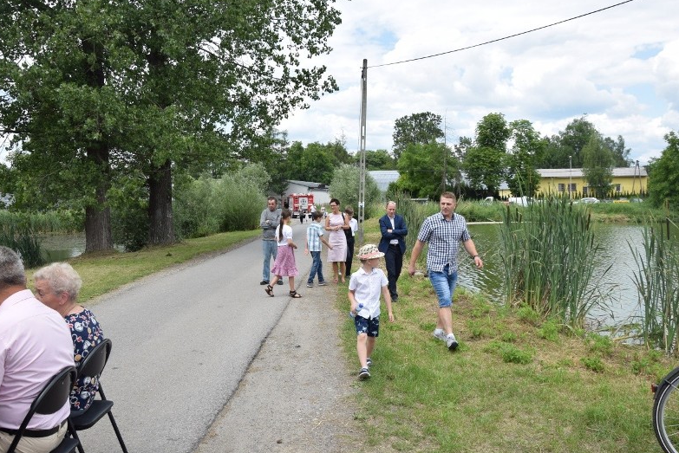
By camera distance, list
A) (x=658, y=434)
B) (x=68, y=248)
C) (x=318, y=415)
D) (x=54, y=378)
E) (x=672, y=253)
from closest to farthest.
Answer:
(x=54, y=378) < (x=658, y=434) < (x=318, y=415) < (x=672, y=253) < (x=68, y=248)

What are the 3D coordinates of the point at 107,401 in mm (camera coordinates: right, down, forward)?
(-1590, 1203, 4402)

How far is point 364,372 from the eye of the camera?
21.1 ft

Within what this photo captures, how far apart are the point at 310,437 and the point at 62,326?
7.34 ft

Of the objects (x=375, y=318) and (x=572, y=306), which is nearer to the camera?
(x=375, y=318)

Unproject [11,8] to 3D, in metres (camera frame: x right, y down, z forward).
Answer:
(-9.92, -6.61, 19.28)

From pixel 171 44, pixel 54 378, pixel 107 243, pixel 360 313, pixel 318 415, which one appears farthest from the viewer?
pixel 107 243

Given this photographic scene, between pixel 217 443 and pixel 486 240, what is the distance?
1687 cm

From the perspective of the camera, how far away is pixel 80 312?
428 centimetres

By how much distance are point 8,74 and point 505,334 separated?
1508cm

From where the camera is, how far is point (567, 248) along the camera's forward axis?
9586 mm

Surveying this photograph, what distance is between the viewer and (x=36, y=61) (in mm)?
17552

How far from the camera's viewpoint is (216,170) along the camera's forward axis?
24.9 metres

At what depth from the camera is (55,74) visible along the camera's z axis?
17266mm

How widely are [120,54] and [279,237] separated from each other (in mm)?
8777

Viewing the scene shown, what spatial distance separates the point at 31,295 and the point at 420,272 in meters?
13.3

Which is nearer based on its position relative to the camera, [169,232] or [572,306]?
[572,306]

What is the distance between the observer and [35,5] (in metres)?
19.8

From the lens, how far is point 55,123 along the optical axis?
755 inches

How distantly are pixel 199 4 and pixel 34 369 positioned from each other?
17.3m

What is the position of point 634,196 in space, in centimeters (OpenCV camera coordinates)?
(1929, -199, 4230)

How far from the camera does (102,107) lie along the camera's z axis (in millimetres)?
17506

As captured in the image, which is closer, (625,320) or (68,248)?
(625,320)
